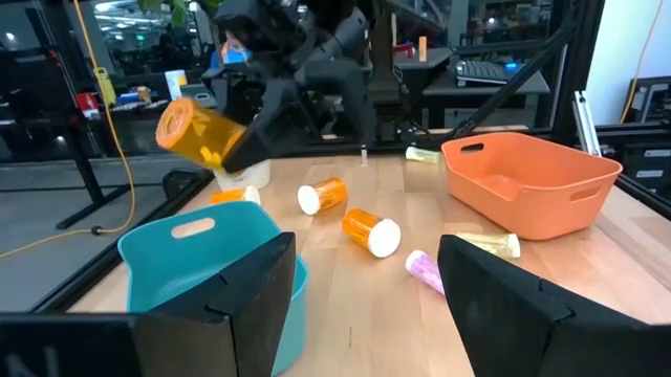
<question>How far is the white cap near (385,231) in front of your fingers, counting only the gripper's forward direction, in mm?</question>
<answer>283</answer>
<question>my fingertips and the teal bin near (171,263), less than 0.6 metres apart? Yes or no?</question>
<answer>Yes.</answer>
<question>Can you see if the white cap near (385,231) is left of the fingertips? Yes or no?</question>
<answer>No.</answer>
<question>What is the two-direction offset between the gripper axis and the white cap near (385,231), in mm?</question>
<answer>47 to the right, then 134 down</answer>
